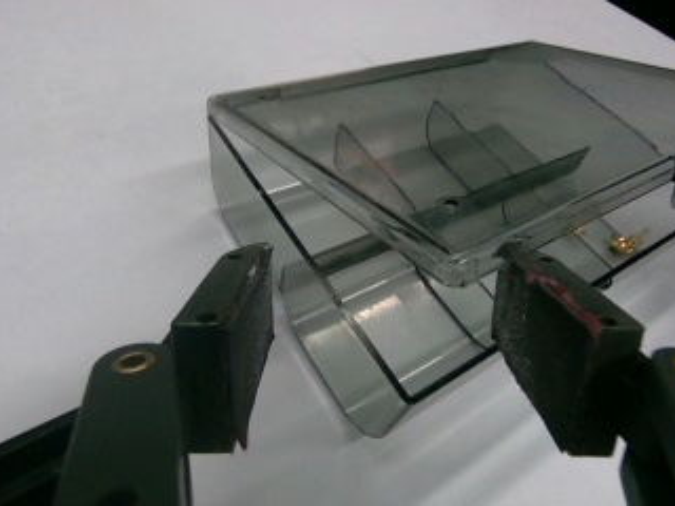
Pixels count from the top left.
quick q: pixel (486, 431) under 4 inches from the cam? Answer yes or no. No
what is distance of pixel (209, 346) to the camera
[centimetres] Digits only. 6.3
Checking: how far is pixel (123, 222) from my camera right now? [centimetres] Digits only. 18.5
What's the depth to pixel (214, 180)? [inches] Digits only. 7.3
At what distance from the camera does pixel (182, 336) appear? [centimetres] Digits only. 6.3
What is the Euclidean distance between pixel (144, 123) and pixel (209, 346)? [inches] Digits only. 7.6
